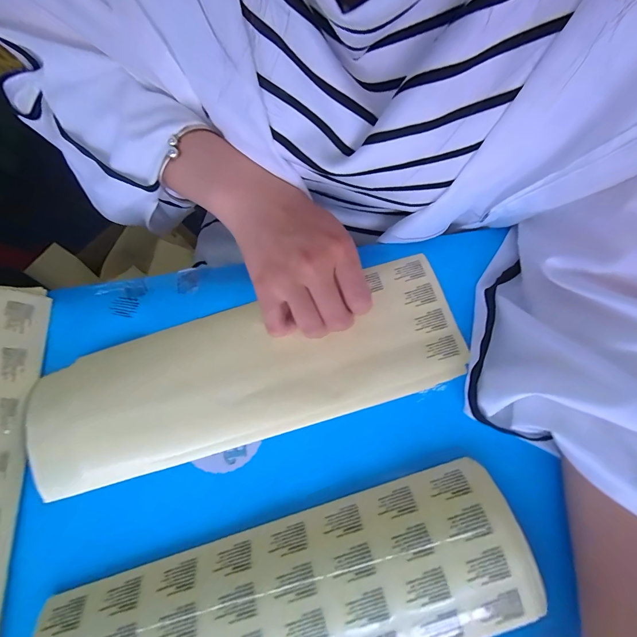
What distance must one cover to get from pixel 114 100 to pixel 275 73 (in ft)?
0.460

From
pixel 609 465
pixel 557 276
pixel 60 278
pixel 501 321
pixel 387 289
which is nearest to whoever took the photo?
pixel 609 465

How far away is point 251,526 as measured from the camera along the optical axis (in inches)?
8.80

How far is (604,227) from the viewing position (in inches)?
7.15

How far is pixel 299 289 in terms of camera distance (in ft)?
0.722

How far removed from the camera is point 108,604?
20.7 cm

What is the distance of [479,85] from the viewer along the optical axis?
0.535ft

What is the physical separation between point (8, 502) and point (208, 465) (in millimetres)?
139

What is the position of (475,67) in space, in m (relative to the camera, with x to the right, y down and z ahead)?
(0.077, -0.123, 0.158)

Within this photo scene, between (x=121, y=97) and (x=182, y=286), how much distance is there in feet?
0.472

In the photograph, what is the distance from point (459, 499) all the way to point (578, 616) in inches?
3.71

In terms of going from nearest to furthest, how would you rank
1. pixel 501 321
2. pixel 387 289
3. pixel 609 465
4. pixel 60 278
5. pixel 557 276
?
1. pixel 609 465
2. pixel 557 276
3. pixel 501 321
4. pixel 387 289
5. pixel 60 278

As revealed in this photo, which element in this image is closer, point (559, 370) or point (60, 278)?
point (559, 370)

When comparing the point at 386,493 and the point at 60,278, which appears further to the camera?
the point at 60,278

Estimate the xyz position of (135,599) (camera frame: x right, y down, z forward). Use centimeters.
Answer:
(-11.9, 18.2, 20.7)

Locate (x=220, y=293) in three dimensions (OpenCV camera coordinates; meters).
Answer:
(-0.084, -0.021, 0.274)

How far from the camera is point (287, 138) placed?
201 millimetres

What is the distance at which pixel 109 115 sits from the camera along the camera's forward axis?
0.239 m

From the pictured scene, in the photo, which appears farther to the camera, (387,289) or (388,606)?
(387,289)

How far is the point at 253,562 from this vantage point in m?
0.208

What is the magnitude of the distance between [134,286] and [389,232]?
0.232m

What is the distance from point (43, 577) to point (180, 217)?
0.349m

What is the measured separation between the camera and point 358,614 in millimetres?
188
